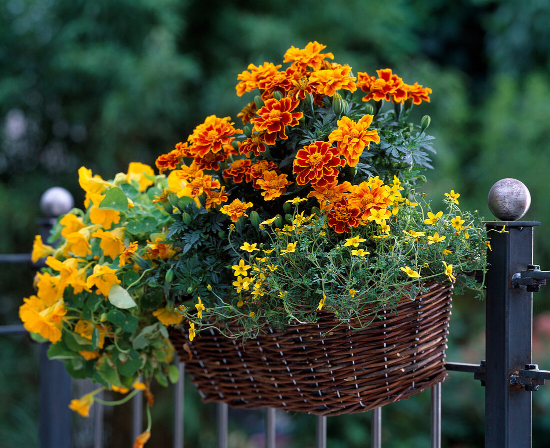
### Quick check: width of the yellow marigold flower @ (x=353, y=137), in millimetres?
60 millimeters

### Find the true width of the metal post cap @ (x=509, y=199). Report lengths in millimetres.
59 millimeters

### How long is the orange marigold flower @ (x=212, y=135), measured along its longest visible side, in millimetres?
68 millimeters

